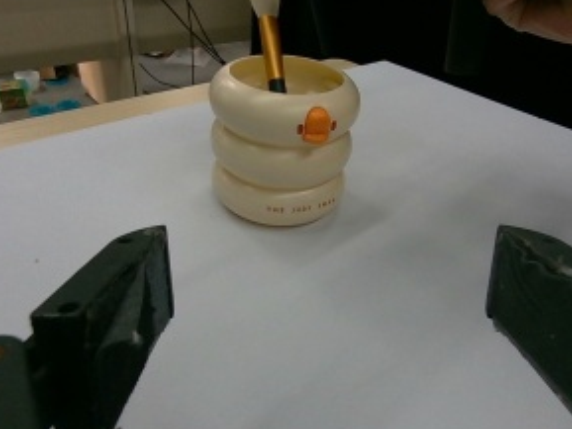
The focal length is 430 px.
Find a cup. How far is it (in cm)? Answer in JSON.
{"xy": [280, 137], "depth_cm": 26.6}
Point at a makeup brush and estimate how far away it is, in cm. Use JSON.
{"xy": [264, 8], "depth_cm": 30.6}
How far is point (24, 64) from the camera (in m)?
1.448
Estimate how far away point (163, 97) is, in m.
0.541
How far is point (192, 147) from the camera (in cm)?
40.4
